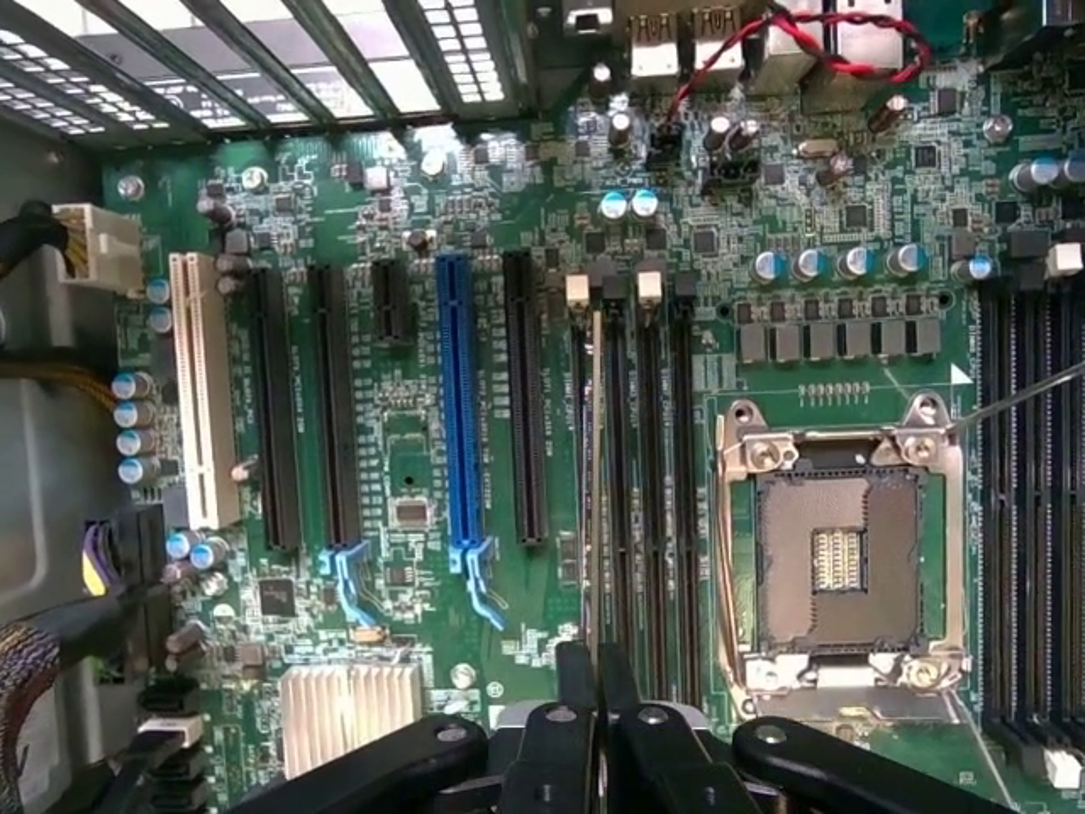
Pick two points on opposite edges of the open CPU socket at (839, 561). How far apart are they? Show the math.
Actual size ~ 9.0 cm
Edges: (836, 428), (844, 717)
Apparent size = sqrt((844 - 836)**2 + (717 - 428)**2) = 289 px
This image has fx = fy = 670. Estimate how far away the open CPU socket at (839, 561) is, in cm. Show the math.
Depth = focal length * actual size / apparent size = 670 * 9.0 / 289 = 20.9 cm
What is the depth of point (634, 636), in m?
0.214
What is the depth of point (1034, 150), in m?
0.199
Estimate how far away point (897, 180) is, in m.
0.202
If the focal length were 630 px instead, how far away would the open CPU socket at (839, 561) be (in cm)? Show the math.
Depth = focal length * actual size / apparent size = 630 * 9.0 / 289 = 19.6 cm
